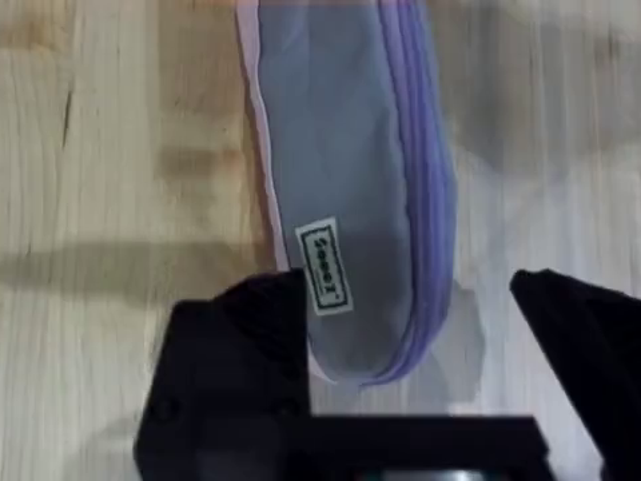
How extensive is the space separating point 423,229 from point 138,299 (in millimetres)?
147

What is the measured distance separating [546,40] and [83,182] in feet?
0.98

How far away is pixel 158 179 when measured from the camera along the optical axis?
252mm

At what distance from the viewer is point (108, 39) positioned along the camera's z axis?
0.839ft

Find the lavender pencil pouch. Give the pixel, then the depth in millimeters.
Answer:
[351, 174], 198 millimeters

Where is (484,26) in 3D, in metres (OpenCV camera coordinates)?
(0.104, -0.136, 0.316)

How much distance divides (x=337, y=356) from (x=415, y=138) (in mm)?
95

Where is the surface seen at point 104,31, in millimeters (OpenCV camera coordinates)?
(-115, -111, 256)

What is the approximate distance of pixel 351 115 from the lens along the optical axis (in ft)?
0.64

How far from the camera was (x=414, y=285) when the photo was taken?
0.18 meters

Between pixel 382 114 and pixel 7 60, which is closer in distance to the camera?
pixel 382 114

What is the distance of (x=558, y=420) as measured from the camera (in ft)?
0.95

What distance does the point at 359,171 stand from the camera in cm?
19.6

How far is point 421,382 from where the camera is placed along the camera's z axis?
27.2 cm

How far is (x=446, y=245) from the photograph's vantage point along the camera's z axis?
18.4cm

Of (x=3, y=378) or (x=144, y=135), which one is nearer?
(x=3, y=378)

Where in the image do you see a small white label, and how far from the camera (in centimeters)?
(325, 267), 20.7 centimeters

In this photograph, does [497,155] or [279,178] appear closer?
[279,178]

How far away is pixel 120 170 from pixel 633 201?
316mm
